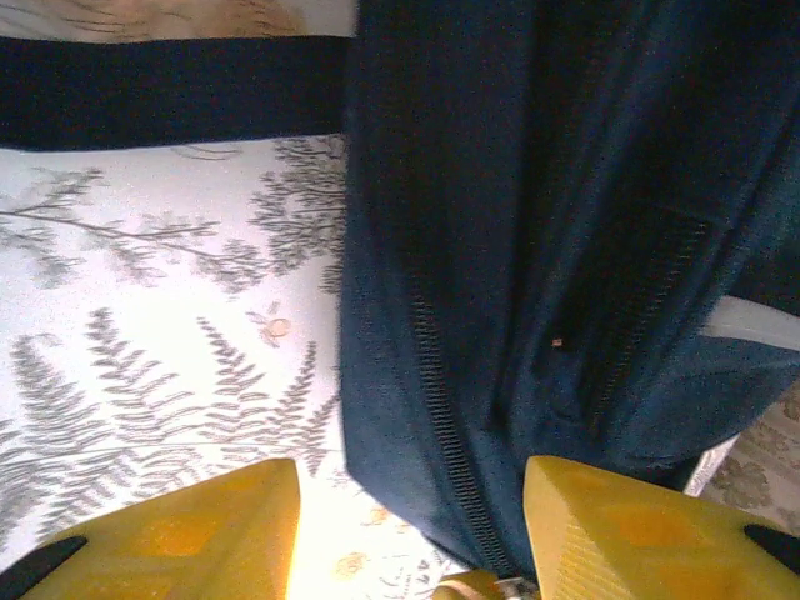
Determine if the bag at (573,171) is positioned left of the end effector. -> No
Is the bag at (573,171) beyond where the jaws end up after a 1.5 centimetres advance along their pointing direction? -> Yes
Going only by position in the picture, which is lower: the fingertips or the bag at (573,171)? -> The fingertips
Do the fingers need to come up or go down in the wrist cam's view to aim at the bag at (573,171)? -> Up
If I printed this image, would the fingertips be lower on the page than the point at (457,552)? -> No
